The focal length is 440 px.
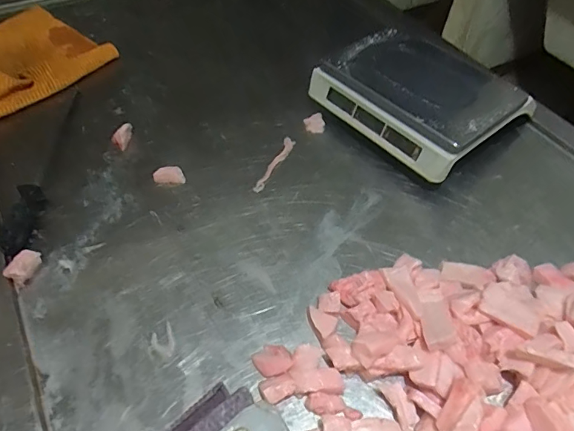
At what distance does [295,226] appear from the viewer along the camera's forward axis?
717mm

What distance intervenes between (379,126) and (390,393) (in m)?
0.461

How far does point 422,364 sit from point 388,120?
1.383 ft

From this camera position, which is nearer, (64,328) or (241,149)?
(64,328)

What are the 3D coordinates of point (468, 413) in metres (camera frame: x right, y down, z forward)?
(0.203, 0.221, 0.490)

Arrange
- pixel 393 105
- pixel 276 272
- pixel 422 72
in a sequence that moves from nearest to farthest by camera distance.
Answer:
1. pixel 276 272
2. pixel 393 105
3. pixel 422 72

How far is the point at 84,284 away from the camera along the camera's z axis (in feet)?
2.103

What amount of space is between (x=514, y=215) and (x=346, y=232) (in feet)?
0.973

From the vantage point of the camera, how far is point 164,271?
25.95 inches

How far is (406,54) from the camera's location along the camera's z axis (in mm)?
908

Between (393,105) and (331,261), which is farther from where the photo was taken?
(393,105)

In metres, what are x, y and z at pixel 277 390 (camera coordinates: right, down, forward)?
(-0.012, 0.215, 0.539)

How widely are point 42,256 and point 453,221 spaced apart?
0.647 m

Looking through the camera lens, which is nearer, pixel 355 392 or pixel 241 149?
pixel 355 392

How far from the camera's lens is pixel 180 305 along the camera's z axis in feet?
2.056

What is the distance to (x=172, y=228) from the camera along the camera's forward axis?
27.89 inches

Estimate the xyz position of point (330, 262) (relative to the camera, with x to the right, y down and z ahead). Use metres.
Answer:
(0.067, 0.072, 0.673)

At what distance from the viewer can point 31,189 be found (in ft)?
2.273

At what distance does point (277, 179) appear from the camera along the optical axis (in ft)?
2.545

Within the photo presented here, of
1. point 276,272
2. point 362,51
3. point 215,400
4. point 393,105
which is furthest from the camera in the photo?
point 362,51

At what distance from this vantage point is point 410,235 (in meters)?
0.707

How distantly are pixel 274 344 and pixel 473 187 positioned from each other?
453 millimetres

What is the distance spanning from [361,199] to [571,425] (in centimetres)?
41.5
